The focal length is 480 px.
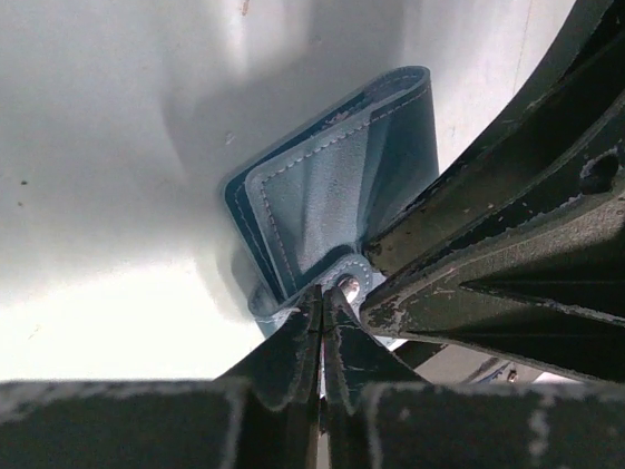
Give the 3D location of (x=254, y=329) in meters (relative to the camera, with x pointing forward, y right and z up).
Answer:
(0.169, -0.020, -0.033)

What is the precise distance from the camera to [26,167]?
0.106m

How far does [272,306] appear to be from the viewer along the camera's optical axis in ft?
0.518

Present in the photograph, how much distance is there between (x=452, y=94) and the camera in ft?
0.612

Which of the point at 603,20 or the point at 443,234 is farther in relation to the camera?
the point at 443,234

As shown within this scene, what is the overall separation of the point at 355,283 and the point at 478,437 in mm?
132

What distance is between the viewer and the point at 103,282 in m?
0.127

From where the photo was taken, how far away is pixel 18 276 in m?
0.113

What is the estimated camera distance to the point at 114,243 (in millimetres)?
125

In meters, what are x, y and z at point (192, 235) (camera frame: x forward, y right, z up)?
(0.138, -0.034, 0.000)

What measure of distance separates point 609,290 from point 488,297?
29 mm

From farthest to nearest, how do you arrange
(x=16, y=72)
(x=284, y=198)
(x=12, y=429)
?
(x=284, y=198)
(x=16, y=72)
(x=12, y=429)

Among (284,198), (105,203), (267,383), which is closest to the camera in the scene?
(267,383)

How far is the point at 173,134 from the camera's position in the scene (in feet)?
0.404

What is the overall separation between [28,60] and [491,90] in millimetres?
172

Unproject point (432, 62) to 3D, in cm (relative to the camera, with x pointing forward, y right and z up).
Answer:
(17.3, 4.4, 6.2)

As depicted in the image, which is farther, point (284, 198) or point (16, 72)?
point (284, 198)

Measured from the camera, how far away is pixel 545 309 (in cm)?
12.7

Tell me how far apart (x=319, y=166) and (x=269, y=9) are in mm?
45

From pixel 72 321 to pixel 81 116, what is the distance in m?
0.053

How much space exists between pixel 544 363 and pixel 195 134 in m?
0.113

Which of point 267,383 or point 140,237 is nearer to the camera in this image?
point 267,383

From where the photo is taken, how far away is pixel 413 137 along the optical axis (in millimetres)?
164
